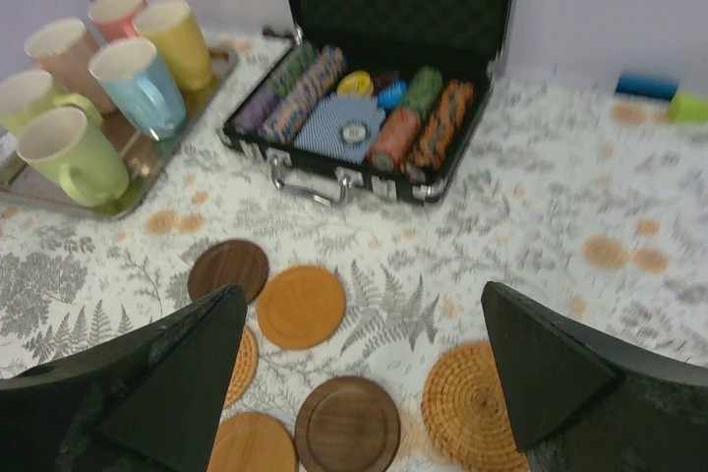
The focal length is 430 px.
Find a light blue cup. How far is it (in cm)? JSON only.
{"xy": [128, 69], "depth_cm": 53.3}
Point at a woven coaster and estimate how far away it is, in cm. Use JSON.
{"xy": [244, 374], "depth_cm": 39.6}
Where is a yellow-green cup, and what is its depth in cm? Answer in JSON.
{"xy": [65, 152], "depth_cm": 45.7}
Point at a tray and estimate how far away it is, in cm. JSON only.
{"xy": [19, 186], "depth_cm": 59.1}
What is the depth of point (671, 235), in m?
0.414
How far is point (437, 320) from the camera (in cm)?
40.2
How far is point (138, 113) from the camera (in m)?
0.543
